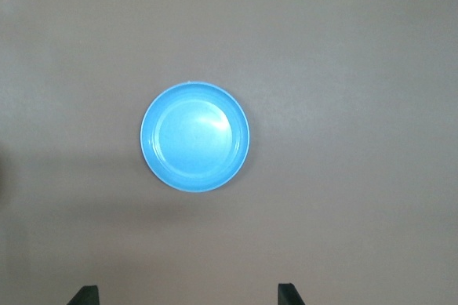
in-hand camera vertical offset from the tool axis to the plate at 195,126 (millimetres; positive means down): -110
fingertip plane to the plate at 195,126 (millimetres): 414
